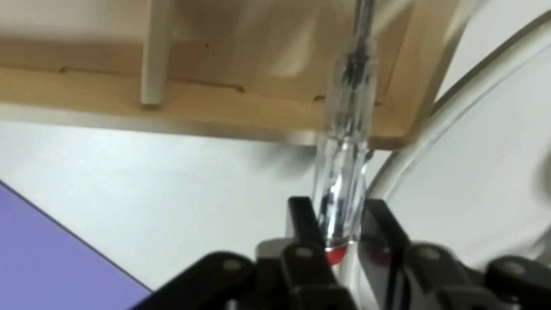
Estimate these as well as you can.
How far away from the viewer does the point at column 259, row 113 sit? 17.0 cm
How far away from the viewer does the point at column 40, row 140 sit? 17.5 cm
How far away from the viewer does the point at column 422, row 26 sit? 17.4 cm
How far away from the viewer does the point at column 223, row 245 sit? 21.7 cm
